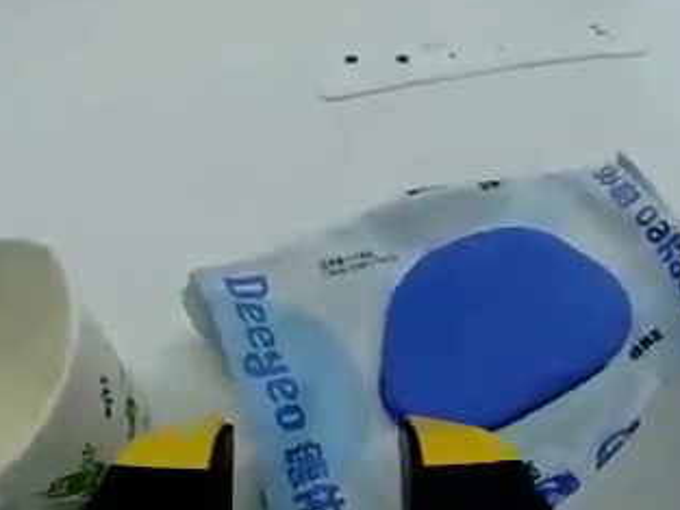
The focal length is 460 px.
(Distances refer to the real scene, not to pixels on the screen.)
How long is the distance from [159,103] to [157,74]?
38 millimetres

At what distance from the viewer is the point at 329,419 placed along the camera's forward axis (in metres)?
0.147

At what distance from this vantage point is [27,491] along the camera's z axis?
8.5 centimetres

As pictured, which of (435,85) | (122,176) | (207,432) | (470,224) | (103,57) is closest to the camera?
(207,432)

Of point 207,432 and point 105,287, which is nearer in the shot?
point 207,432

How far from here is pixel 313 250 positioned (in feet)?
0.579

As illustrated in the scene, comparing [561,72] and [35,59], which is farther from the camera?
[35,59]

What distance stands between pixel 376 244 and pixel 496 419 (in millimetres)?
81

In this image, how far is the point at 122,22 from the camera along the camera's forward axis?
343 mm

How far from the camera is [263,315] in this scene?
0.157m

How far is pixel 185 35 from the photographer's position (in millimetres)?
316

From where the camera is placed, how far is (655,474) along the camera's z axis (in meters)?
0.136

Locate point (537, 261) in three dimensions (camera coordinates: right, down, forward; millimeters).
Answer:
(81, 3, 177)

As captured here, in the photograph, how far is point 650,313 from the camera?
0.166 metres

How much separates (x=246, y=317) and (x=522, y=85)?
23.0 cm

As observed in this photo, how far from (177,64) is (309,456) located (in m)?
0.273

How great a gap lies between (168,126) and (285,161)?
8.1 centimetres

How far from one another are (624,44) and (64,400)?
43.6 centimetres

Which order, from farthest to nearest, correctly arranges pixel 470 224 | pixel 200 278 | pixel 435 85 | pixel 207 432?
1. pixel 435 85
2. pixel 470 224
3. pixel 200 278
4. pixel 207 432

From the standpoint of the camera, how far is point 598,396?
0.152 metres

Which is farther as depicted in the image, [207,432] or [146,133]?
[146,133]

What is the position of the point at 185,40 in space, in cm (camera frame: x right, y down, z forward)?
(-11.7, -16.5, 31.3)

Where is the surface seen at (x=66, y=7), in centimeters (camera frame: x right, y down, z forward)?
(-29.8, -27.2, 38.7)
